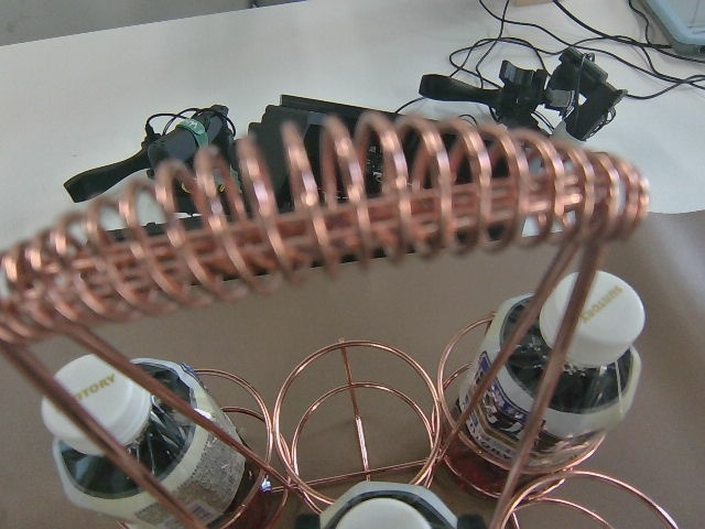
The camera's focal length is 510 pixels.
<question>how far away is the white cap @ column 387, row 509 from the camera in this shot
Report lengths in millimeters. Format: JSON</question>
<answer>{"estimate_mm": 143}</answer>
